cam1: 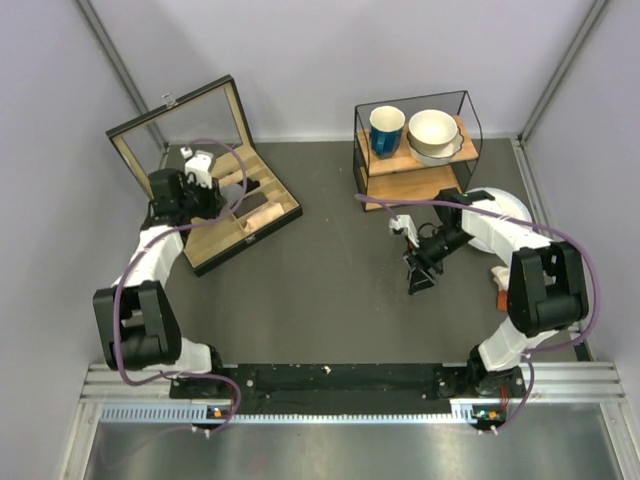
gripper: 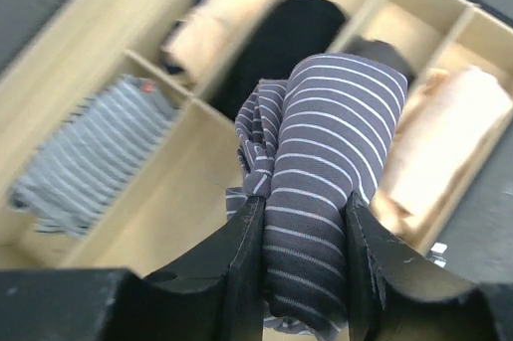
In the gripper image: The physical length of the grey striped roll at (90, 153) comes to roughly 106 millimeters.
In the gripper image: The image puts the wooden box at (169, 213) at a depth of 272 millimeters.
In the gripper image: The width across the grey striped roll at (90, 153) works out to 52 millimeters.
